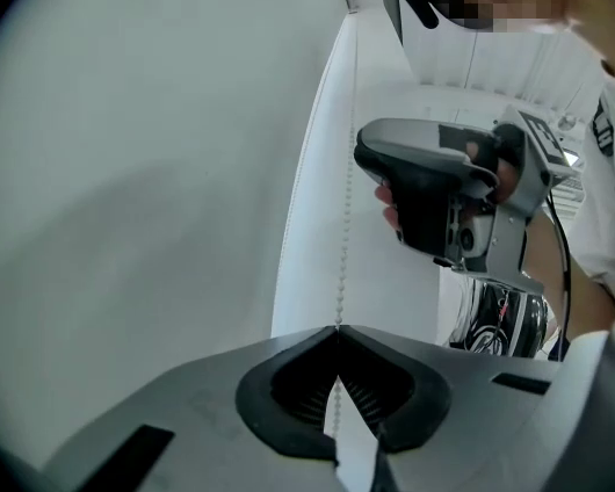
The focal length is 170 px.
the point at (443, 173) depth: 9.5 centimeters.
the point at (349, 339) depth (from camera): 8.6 centimeters.
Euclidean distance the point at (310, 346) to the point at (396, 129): 14.3 centimeters.
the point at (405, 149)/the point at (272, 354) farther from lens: The point at (405, 149).
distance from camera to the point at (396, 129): 9.6 centimeters.
